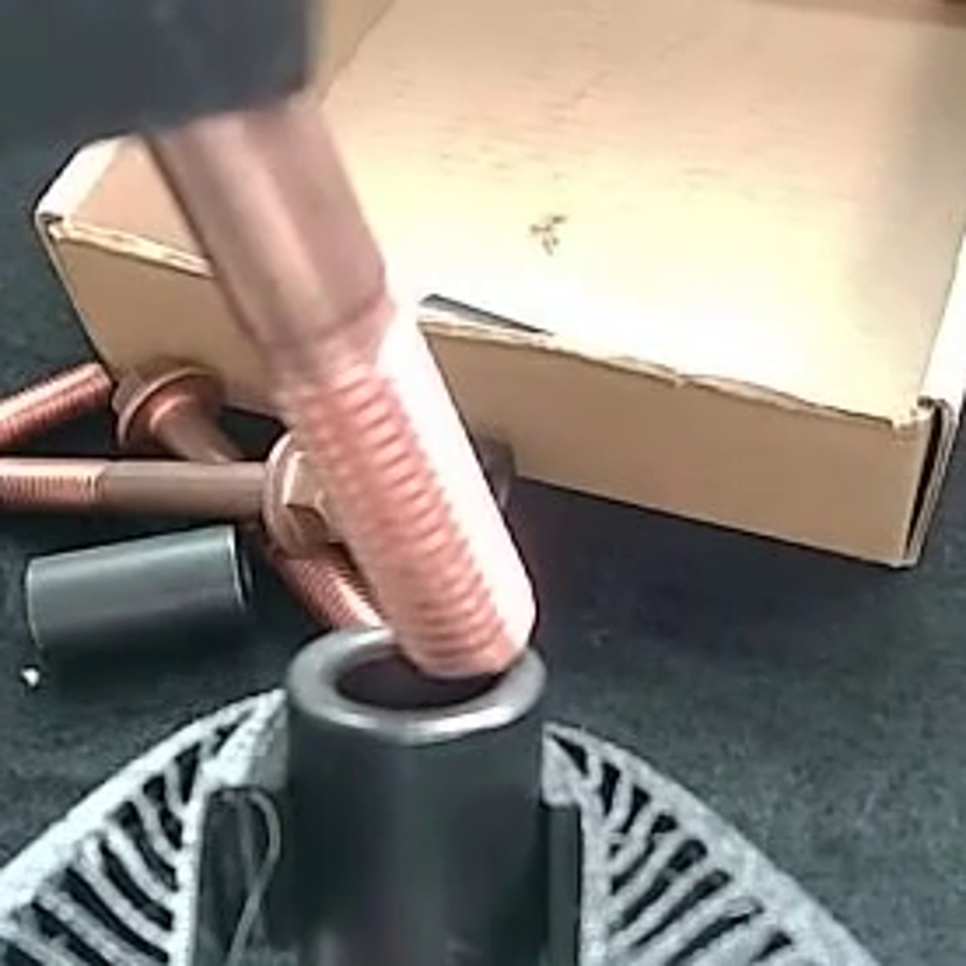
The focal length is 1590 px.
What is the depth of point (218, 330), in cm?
28.4
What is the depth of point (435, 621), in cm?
11.4
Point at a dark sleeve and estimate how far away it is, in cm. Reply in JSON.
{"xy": [414, 925], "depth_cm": 11.8}
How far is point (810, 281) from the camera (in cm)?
31.1
